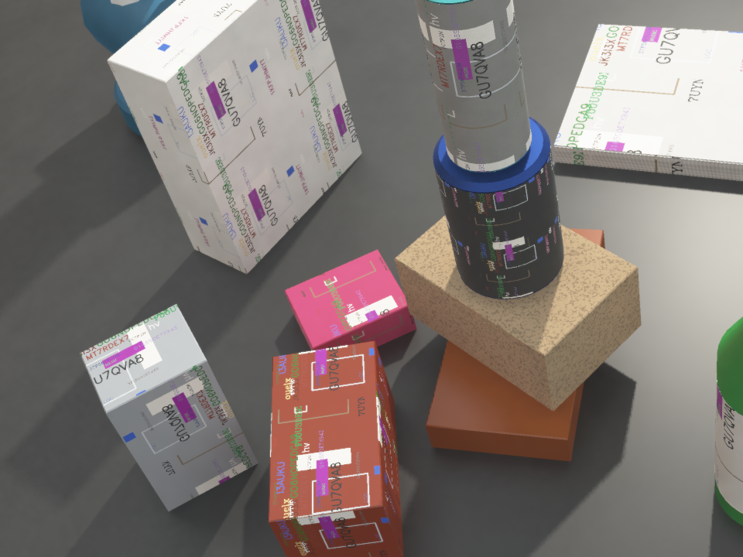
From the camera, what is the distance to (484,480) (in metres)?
0.825

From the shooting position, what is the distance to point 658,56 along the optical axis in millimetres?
1048

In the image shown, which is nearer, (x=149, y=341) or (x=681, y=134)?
(x=149, y=341)

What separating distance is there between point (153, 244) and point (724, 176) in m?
0.486

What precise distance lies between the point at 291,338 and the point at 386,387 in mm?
122

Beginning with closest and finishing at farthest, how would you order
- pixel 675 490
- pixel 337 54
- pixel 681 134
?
pixel 675 490 → pixel 681 134 → pixel 337 54

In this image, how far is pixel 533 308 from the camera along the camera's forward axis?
2.615ft

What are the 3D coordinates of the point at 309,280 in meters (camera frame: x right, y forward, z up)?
(-0.049, 0.941, -0.002)

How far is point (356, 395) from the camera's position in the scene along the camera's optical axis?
2.633 feet

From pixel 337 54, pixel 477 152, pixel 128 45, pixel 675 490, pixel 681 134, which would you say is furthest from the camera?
pixel 337 54

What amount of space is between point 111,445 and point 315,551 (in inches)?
8.43

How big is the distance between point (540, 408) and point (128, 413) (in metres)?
0.278

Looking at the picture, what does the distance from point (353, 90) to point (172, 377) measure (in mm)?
446

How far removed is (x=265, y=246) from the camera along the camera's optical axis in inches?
39.66

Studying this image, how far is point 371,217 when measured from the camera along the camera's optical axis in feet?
3.335

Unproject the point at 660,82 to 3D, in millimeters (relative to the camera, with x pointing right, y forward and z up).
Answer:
(248, 1026, 168)

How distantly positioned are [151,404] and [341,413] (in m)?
0.125

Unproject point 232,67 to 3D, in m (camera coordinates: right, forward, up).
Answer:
(-0.104, 0.898, 0.158)

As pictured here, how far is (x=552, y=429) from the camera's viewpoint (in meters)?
0.807

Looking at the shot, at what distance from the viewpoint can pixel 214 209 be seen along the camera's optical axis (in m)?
0.949

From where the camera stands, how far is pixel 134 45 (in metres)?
0.886

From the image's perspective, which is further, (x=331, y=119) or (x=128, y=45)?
(x=331, y=119)

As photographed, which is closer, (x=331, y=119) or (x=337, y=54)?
(x=331, y=119)
